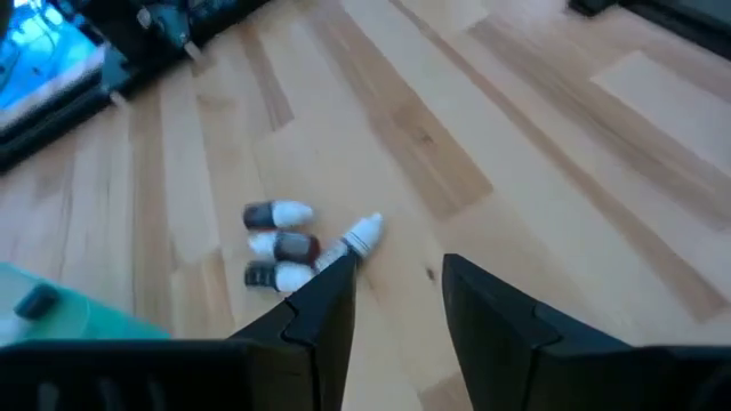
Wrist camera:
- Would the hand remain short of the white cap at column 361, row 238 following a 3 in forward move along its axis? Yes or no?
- Yes
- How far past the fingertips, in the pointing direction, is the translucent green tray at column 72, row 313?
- 14.3 cm
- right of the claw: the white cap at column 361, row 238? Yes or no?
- No
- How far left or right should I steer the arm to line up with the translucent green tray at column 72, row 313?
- Left 24.1 cm
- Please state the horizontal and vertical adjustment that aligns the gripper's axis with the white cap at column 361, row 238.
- Left 1.4 cm, then down 3.2 cm
